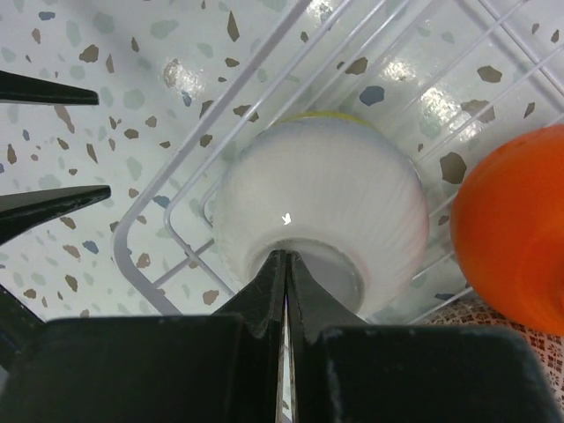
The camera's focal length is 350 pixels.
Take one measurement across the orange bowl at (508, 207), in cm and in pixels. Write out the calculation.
Physical span ≈ 9.2 cm
Opposite edges: (507, 144), (507, 315)
Span in the image = 315 - 144 = 171 px
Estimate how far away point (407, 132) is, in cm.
22.7
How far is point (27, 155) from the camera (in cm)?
32.3
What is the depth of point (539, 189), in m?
0.154
